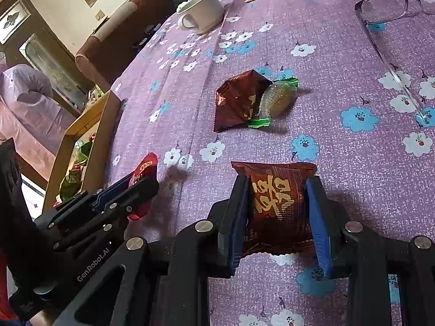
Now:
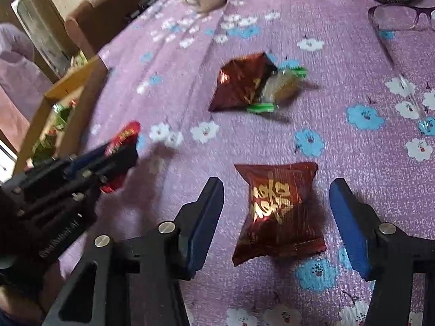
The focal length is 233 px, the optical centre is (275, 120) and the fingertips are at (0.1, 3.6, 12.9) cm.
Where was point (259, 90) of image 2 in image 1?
[256, 106]
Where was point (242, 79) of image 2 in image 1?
[238, 98]
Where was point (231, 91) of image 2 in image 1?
[229, 111]
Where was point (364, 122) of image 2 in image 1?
[359, 124]
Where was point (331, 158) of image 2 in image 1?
[327, 162]
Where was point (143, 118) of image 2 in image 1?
[157, 146]
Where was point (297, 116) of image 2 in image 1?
[292, 125]
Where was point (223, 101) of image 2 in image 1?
[225, 122]
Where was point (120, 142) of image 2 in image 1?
[140, 173]
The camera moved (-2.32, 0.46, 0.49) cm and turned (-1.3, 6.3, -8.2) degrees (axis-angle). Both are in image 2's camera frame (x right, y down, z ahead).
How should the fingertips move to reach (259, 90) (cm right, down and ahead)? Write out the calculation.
Same point in image 1: (256, 106)
Lens distortion: small
Corrected for the turn = (256, 106) rotated by (1.3, -6.3, 8.2) degrees = (233, 96)
Parallax in x = 233 − 259 = -26 px
Pixels from centre = 233 − 275 = -42 px
Depth = (focal length × move right − pixels from centre × move ahead) ÷ parallax = (233 × (-2.32) − (-42) × 0.49) ÷ (-26) = (-540.56 − (-20.58)) ÷ (-26) = -519.98 ÷ (-26) = 20.0 cm
Right of the camera = (x − centre x) × depth ÷ focal length = (259 − 275) × 20.0 ÷ 233 = -1.4 cm
Down from the camera = (y − centre y) × depth ÷ focal length = (90 − 120) × 20.0 ÷ 233 = -2.6 cm
From the fingertips = (right, down, depth) − fingertips = (-1.4, -2.6, 20.0) − (0.1, 3.6, 12.9) = (-1.5, -6.2, 7.1) cm
Would closing now pinch that exact spot? no
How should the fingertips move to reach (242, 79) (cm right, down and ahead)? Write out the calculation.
Same point in image 1: (238, 98)
Lens distortion: small
Corrected for the turn = (238, 98) rotated by (1.3, -6.3, 8.2) degrees = (215, 85)
Parallax in x = 215 − 242 = -27 px
Pixels from centre = 215 − 275 = -60 px
Depth = (focal length × move right − pixels from centre × move ahead) ÷ parallax = (233 × (-2.32) − (-60) × 0.49) ÷ (-27) = (-540.56 − (-29.4)) ÷ (-27) = -511.16 ÷ (-27) = 18.9 cm
Right of the camera = (x − centre x) × depth ÷ focal length = (242 − 275) × 18.9 ÷ 233 = -2.7 cm
Down from the camera = (y − centre y) × depth ÷ focal length = (79 − 120) × 18.9 ÷ 233 = -3.3 cm
From the fingertips = (right, down, depth) − fingertips = (-2.7, -3.3, 18.9) − (0.1, 3.6, 12.9) = (-2.8, -6.9, 6.0) cm
Would closing now pinch that exact spot? no
